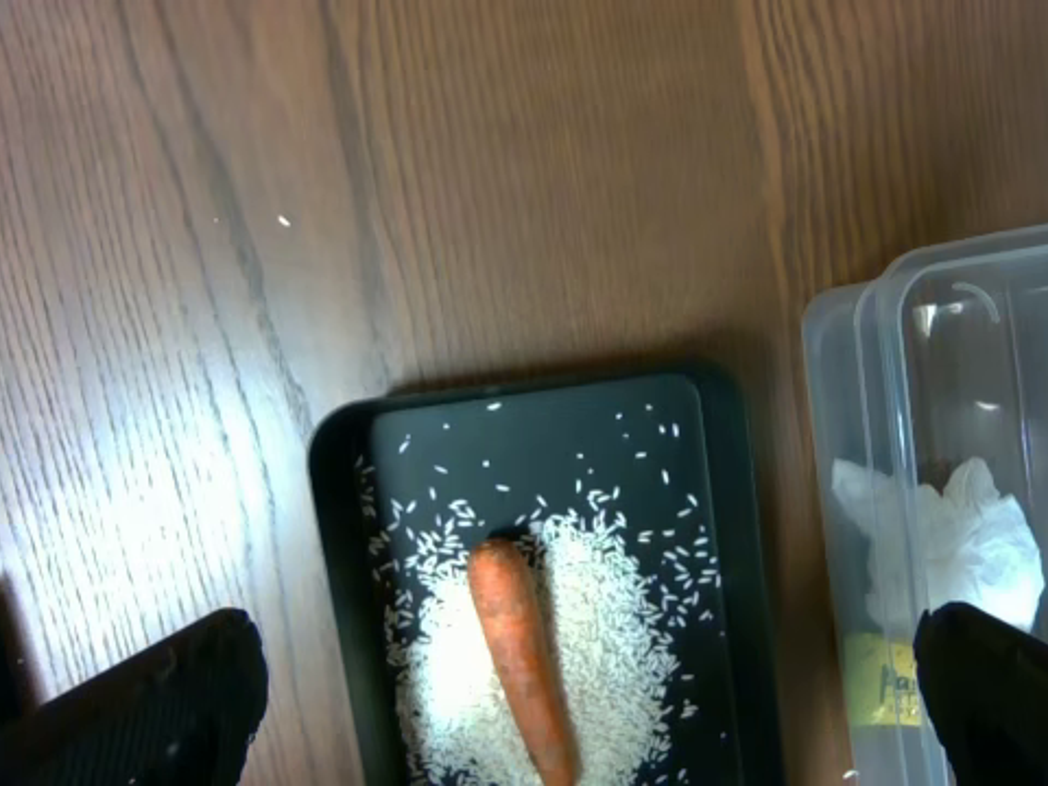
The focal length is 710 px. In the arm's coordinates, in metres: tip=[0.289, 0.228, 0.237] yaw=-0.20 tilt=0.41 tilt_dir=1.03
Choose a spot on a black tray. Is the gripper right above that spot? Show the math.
Black tray: at (520, 429)
Going straight down, the gripper lands at: (509, 426)
Gap right in the image ≈ 0.005 m
Gap up in the image ≈ -0.001 m
Image right, in the arm's axes = (cos(yaw), sin(yaw)) = (cos(-0.20), sin(-0.20)) = (0.980, -0.199)
Image up, in the arm's axes = (-sin(yaw), cos(yaw)) = (0.199, 0.980)
Move = gap right × image right + gap up × image up = 0.005 × (0.980, -0.199) + (-0.001) × (0.199, 0.980) = (0.005, -0.002) m
New position = tip + move = (0.289, 0.228) + (0.005, -0.002) = (0.294, 0.226) m
Distance to move = √(0.005² + (-0.002)²) = 0.005 m
Lined up (within 0.02 m)? 0.005 < 0.02, so yes
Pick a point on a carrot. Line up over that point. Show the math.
Carrot: at (501, 581)
Going straight down, the gripper lands at: (509, 426)
Gap right in the image ≈ -0.005 m
Gap up in the image ≈ -0.066 m
Image right, in the arm's axes = (cos(yaw), sin(yaw)) = (cos(-0.20), sin(-0.20)) = (0.980, -0.199)
Image up, in the arm's axes = (-sin(yaw), cos(yaw)) = (0.199, 0.980)
Move = gap right × image right + gap up × image up = -0.005 × (0.980, -0.199) + (-0.066) × (0.199, 0.980) = (-0.018, -0.064) m
New position = tip + move = (0.289, 0.228) + (-0.018, -0.064) = (0.271, 0.164) m
Distance to move = √((-0.018)² + (-0.064)²) = 0.066 m
Lined up before the move (within 0.02 m)? 0.066 ≥ 0.02, so no
